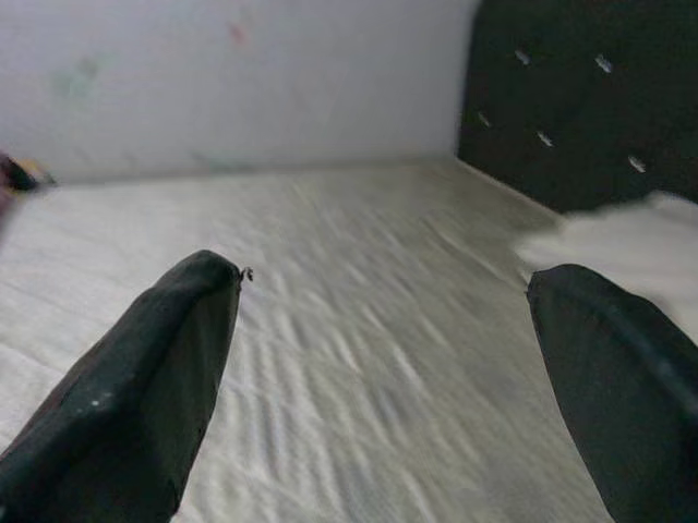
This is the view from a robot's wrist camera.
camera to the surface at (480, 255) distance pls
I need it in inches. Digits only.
36.2

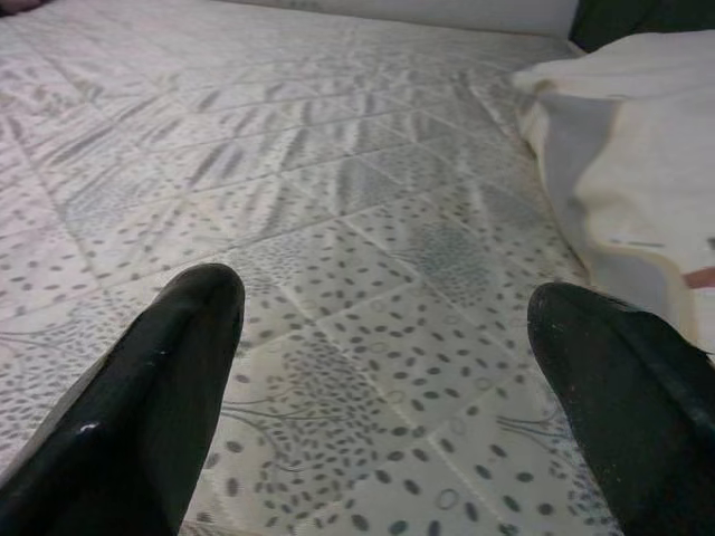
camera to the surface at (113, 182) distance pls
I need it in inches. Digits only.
16.6

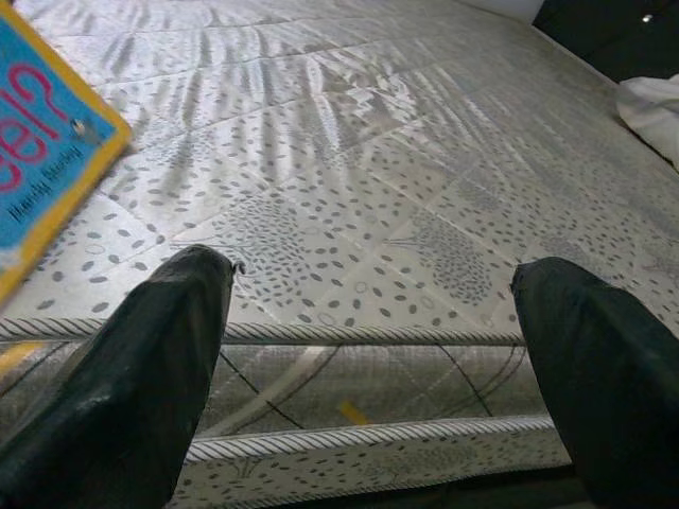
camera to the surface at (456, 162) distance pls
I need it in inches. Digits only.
19.5

